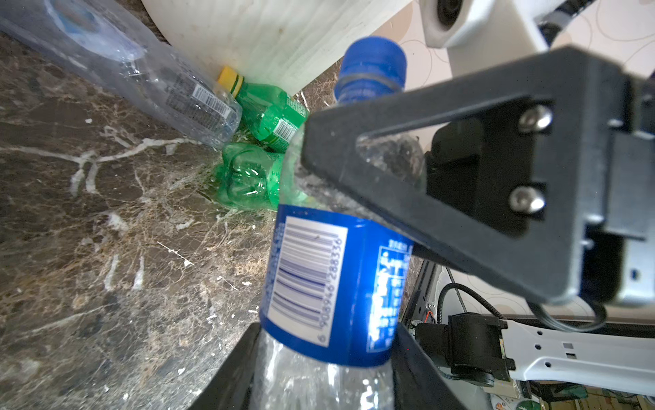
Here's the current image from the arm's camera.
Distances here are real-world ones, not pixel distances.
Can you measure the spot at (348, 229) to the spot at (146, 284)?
19cm.

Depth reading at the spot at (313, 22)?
20cm.

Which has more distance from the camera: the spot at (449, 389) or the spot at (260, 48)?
The spot at (260, 48).

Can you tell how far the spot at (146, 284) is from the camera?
18cm.

